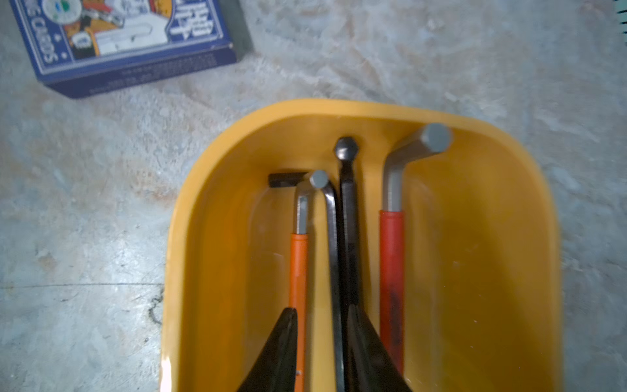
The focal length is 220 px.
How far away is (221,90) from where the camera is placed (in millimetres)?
129

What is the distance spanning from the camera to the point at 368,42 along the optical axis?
149 millimetres

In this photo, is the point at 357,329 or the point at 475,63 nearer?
the point at 357,329

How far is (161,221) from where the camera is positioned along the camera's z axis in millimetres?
123

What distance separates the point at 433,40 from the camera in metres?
0.16

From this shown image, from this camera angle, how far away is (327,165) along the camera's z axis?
13.7 cm

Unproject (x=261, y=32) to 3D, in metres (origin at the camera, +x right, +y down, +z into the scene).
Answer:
(-0.034, -0.092, 0.134)

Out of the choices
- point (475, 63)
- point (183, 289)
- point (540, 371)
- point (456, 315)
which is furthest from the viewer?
point (475, 63)

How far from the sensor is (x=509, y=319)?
0.383 ft

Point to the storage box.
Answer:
(474, 257)

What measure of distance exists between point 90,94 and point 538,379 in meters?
0.26

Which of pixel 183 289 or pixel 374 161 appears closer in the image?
pixel 183 289

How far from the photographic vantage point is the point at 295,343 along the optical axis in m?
0.09

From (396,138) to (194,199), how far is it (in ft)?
0.30

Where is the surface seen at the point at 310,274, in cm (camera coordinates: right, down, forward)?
(-0.4, 4.7, 13.8)

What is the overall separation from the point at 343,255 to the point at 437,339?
93mm

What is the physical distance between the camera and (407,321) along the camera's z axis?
0.488 feet

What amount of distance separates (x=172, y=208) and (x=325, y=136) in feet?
0.31
